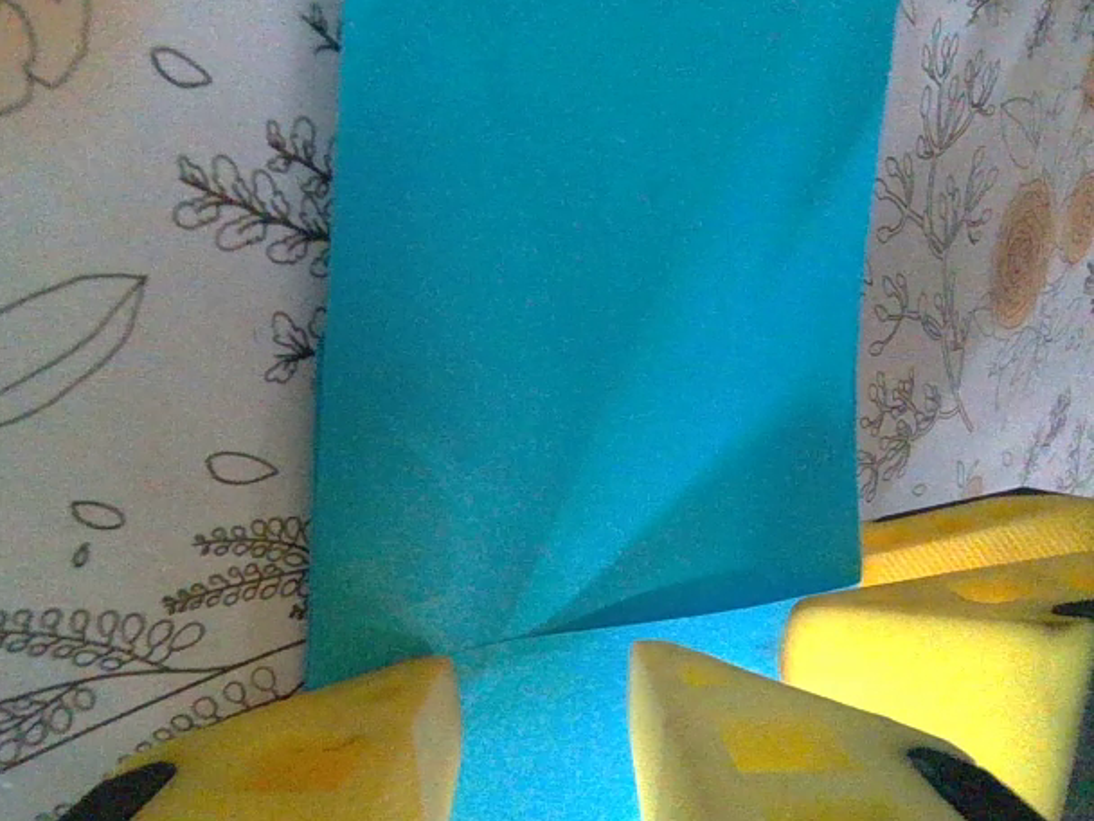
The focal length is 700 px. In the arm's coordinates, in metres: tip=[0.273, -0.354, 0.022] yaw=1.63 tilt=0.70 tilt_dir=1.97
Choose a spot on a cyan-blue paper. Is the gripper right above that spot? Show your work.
Cyan-blue paper: at (603, 188)
Where the gripper would land: (515, 663)
Offset right in the picture ≈ 0.015 m
Offset up in the picture ≈ 0.064 m
Picture right, in the arm's axes = (cos(yaw), sin(yaw)) = (cos(1.63), sin(1.63)) = (-0.059, 0.998)
Picture up, in the arm's axes = (-sin(yaw), cos(yaw)) = (-0.998, -0.059)
Move = offset right × picture right + offset up × picture up = 0.015 × (-0.059, 0.998) + 0.064 × (-0.998, -0.059) = (-0.065, 0.011) m
Target = tip + move = (0.273, -0.354) + (-0.065, 0.011) = (0.208, -0.343) m
Length of the move = √((-0.065)² + 0.011²) = 0.066 m
Lined up (within 0.02 m)? 0.066 ≥ 0.02, so no
